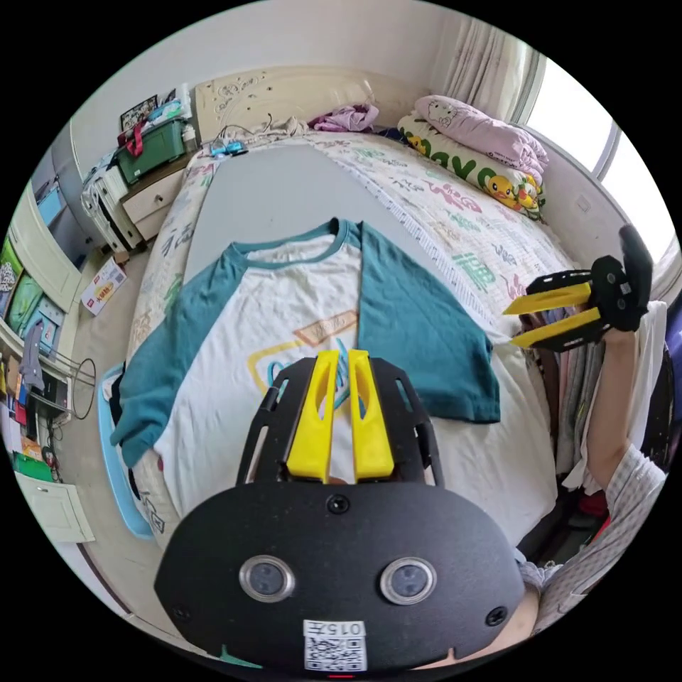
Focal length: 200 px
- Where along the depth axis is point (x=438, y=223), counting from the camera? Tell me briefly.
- The depth is 0.407 meters.
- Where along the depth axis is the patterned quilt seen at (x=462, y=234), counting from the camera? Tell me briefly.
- The depth is 0.404 meters.
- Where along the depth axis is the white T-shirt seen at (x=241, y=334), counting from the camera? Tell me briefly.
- The depth is 0.238 meters.
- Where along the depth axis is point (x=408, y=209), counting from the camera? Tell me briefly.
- The depth is 0.419 meters.
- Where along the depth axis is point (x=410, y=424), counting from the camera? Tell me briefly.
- The depth is 0.074 meters.
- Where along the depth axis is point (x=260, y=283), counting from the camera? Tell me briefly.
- The depth is 0.271 meters.
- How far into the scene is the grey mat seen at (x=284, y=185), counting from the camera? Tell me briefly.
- Around 0.429 meters.
